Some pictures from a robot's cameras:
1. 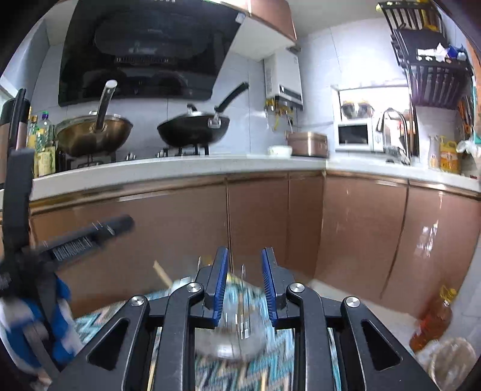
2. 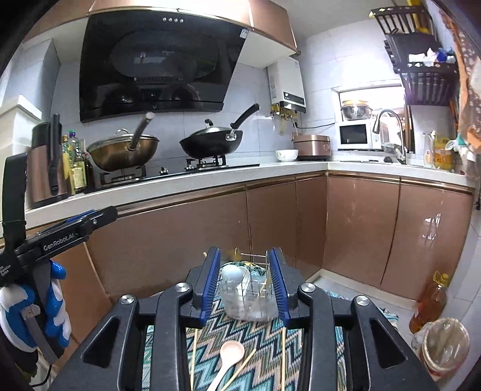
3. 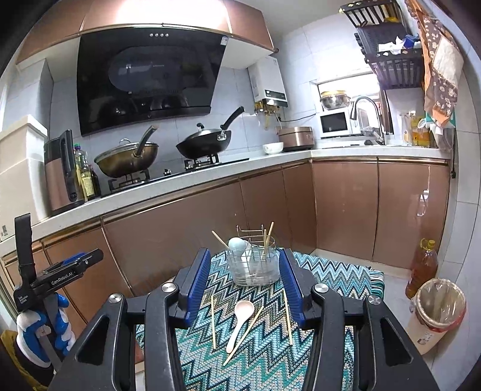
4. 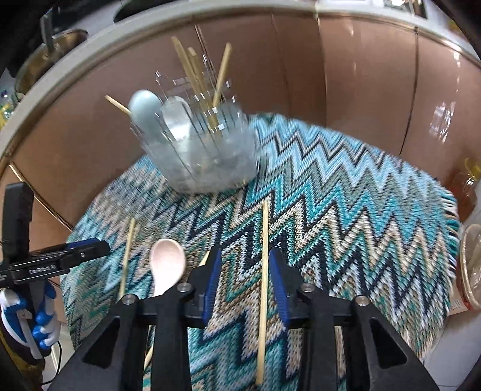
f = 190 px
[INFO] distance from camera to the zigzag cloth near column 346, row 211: 18.6 centimetres
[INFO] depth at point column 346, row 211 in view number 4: 18.5 centimetres
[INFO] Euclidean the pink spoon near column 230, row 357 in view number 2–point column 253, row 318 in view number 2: 12.3 centimetres
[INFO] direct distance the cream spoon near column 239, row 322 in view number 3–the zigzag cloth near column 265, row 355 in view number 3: 11.2 centimetres
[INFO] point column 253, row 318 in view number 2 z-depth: 38.7 centimetres
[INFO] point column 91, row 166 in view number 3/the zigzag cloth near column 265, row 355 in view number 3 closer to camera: The zigzag cloth near column 265, row 355 in view number 3
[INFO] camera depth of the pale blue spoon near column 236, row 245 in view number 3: 48.4 centimetres
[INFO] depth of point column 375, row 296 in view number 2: 82.6 centimetres
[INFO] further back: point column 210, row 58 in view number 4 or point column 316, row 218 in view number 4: Point column 210, row 58 in view number 4
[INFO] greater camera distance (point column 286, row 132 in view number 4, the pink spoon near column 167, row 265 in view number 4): Point column 286, row 132 in view number 4
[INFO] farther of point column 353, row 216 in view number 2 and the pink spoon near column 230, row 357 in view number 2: Point column 353, row 216 in view number 2
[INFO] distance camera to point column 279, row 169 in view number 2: 74.9 centimetres
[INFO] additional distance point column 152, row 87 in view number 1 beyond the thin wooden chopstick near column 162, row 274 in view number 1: 28.6 centimetres
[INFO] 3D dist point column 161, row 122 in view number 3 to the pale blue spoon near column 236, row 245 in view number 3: 100.9 centimetres
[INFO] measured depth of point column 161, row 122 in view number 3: 104.9 centimetres
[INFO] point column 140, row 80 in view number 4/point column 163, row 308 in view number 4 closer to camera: Point column 163, row 308 in view number 4
